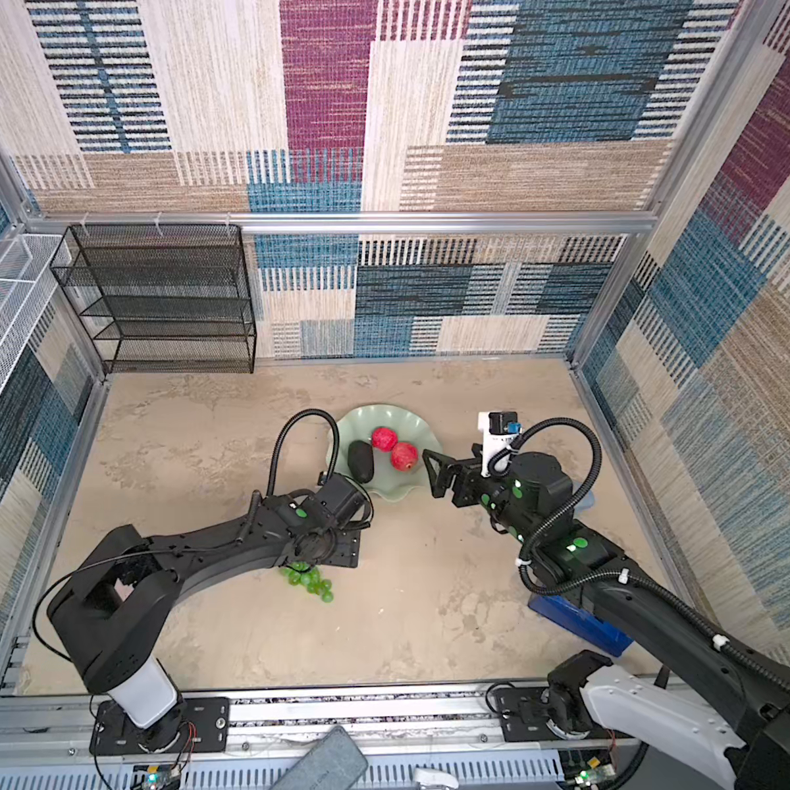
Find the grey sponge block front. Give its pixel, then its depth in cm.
(335, 763), 69.2 cm
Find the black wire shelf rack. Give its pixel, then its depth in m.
(149, 298), 1.124 m
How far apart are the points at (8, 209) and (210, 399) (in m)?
0.530
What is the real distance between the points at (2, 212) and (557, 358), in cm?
125.2
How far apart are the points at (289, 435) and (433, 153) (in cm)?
56.7
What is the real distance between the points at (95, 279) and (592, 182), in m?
0.993
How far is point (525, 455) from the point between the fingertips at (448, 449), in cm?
18.6
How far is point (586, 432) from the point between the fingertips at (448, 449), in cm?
22.5
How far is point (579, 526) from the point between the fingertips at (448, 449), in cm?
23.1
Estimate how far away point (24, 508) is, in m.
0.953
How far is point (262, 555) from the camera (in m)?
0.581
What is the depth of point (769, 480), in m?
0.741
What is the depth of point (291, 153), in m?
0.877
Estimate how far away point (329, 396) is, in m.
1.167
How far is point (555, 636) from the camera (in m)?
0.827
